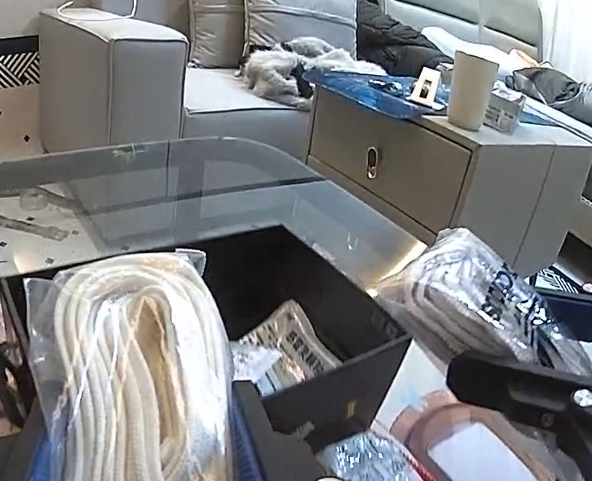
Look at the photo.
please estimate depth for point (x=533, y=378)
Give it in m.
0.150
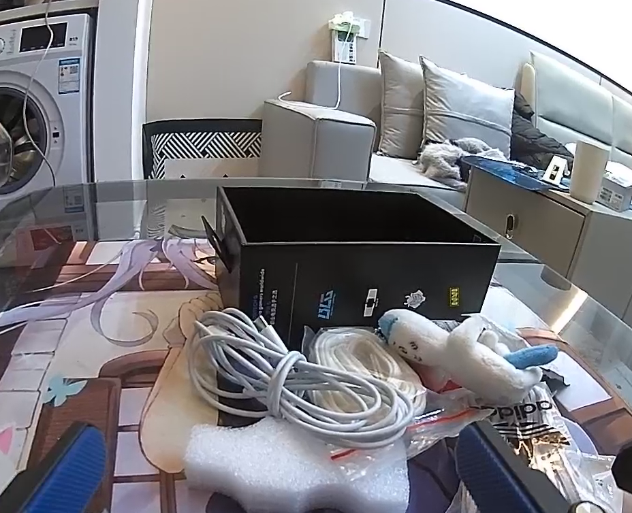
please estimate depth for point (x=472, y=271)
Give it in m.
0.270
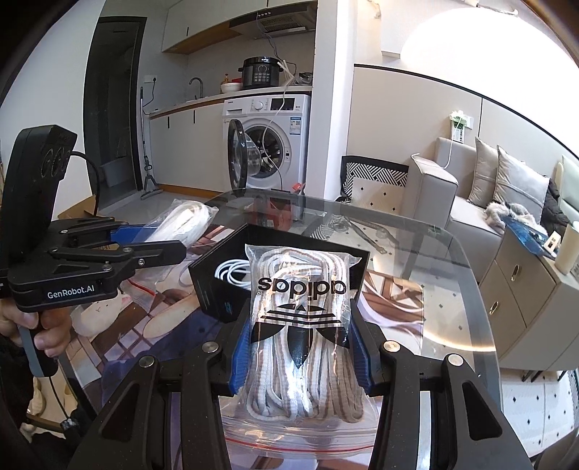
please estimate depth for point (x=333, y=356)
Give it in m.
0.089
